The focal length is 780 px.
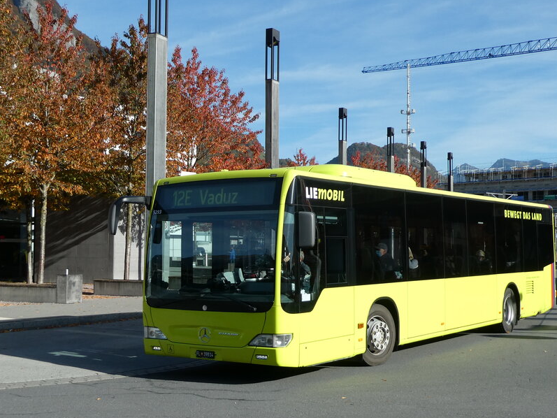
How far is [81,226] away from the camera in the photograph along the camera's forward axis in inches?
1265

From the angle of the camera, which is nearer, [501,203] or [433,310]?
[433,310]

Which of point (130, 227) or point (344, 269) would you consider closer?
point (344, 269)

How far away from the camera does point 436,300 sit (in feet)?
41.7

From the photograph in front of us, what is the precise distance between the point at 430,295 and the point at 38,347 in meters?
6.62

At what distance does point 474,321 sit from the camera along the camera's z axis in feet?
46.4

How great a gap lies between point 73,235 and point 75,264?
120 centimetres

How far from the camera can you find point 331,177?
10410 millimetres

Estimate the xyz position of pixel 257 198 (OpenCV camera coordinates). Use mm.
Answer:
(-264, -135, 9746)

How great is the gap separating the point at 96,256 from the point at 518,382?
960 inches

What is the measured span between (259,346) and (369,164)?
50.4 meters

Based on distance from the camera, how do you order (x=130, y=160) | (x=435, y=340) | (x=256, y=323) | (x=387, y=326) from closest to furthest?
(x=256, y=323), (x=387, y=326), (x=435, y=340), (x=130, y=160)

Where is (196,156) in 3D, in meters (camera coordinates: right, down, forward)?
(-3.48, -2.24, 33.01)

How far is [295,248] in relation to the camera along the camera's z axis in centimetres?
952

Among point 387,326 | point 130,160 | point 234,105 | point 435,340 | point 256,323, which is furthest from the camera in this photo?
point 234,105

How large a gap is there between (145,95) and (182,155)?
3.20 m

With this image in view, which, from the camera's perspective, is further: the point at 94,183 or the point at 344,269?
the point at 94,183

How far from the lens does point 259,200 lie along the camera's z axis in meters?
9.71

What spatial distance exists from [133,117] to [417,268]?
18.7 meters

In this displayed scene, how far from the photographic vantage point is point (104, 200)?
3166 cm

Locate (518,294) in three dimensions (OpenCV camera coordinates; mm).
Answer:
(4956, 1776, 16288)

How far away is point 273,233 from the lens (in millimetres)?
9439

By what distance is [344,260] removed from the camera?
10430 mm
